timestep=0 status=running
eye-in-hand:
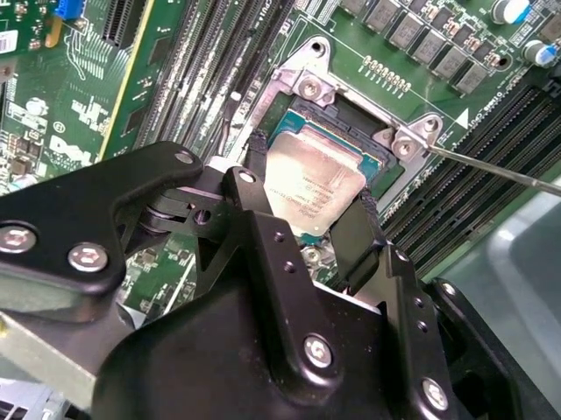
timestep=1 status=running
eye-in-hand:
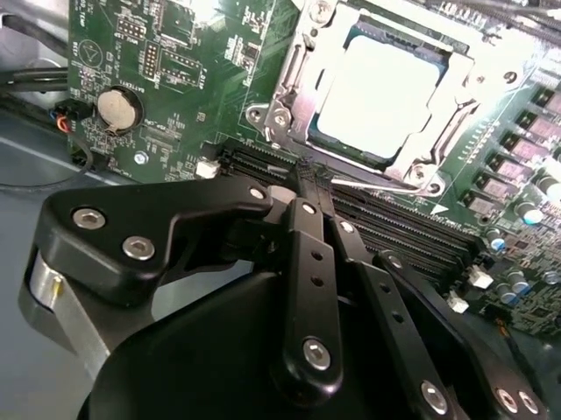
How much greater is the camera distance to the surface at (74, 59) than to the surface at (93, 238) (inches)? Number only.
4.0
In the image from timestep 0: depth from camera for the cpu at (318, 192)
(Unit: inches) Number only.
5.8
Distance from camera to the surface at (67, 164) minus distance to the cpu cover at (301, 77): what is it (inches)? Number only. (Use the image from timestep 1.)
1.6
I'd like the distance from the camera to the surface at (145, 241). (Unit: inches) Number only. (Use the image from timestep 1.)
2.9
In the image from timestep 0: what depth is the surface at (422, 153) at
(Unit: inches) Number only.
5.8
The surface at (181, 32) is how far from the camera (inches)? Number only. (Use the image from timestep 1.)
6.1
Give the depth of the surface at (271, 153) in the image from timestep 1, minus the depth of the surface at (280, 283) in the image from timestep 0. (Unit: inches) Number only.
4.0
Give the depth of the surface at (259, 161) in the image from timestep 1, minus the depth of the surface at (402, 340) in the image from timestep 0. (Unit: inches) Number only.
3.9
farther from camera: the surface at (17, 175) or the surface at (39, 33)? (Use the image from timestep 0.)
surface at (17, 175)
